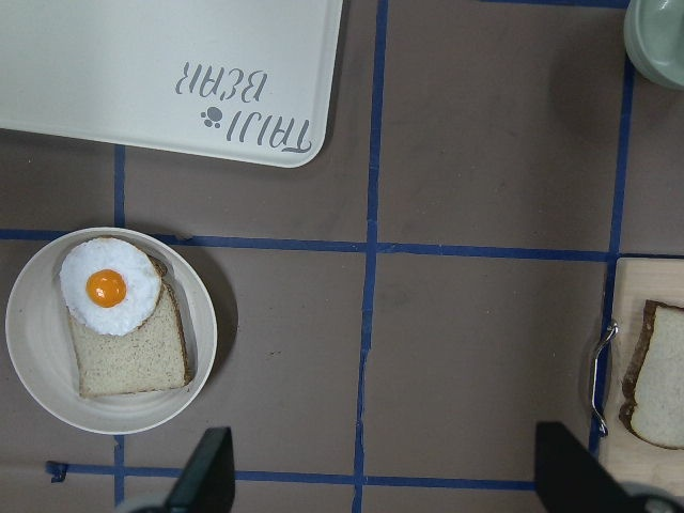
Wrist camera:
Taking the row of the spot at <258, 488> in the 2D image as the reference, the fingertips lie above it.
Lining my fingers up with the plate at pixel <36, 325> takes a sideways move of 0.31 metres left.
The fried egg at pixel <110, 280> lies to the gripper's left.
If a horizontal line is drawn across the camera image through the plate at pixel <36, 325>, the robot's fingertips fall below it.
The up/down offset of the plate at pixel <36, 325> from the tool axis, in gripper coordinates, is 0.04 metres down.
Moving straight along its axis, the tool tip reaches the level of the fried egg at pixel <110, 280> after 0.30 metres.
